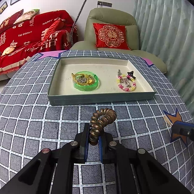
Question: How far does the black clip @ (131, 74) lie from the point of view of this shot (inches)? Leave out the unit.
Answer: 12.1

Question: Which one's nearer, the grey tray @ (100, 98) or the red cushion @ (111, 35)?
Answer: grey tray

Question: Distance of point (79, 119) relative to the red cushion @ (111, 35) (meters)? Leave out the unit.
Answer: 1.050

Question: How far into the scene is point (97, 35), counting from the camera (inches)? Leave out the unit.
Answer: 35.4

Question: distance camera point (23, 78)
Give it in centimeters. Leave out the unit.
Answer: 26.7

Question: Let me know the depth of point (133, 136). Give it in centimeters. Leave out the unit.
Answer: 17.1

